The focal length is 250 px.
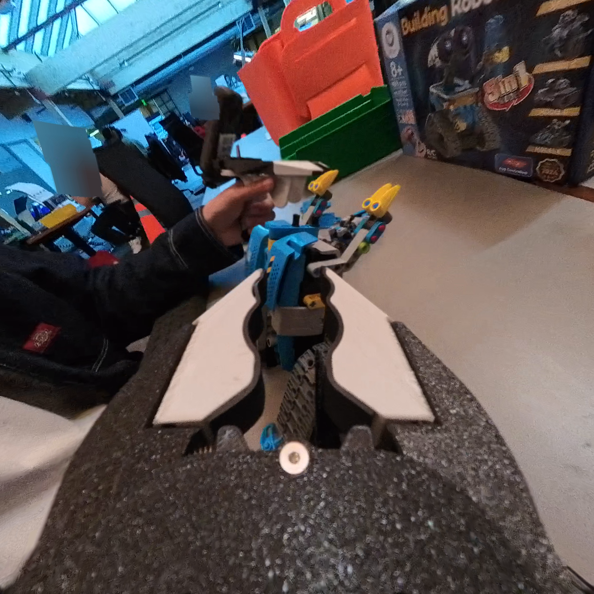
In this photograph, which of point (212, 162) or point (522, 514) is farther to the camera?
point (212, 162)

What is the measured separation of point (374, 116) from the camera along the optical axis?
0.515m

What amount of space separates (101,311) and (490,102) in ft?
2.118

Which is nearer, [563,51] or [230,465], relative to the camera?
[230,465]

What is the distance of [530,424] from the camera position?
0.570 ft

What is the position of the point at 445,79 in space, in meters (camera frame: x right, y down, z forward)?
(0.212, -0.309, 0.358)

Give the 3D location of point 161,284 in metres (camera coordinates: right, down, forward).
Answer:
(-0.229, -0.021, 0.428)

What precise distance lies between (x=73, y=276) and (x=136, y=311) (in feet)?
0.359

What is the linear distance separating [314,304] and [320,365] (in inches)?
1.68

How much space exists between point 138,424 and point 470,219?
40.5cm

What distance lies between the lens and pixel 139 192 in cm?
110.9

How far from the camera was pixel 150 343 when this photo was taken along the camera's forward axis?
0.402 meters

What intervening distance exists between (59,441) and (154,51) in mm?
7141

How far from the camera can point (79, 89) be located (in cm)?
500.0

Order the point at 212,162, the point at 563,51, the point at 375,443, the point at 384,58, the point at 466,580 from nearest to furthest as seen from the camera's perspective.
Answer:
the point at 466,580 → the point at 375,443 → the point at 563,51 → the point at 212,162 → the point at 384,58

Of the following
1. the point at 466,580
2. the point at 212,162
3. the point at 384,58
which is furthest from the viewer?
the point at 384,58

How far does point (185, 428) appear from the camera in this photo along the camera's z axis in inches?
2.41

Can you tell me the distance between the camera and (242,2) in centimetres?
477.5

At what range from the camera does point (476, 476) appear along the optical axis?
5.2cm

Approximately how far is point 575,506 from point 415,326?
0.150 meters

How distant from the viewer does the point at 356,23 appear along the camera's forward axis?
1.973 feet

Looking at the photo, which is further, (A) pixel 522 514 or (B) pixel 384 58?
(B) pixel 384 58

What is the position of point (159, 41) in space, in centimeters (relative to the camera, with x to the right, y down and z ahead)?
(-260.7, -485.3, 480.1)
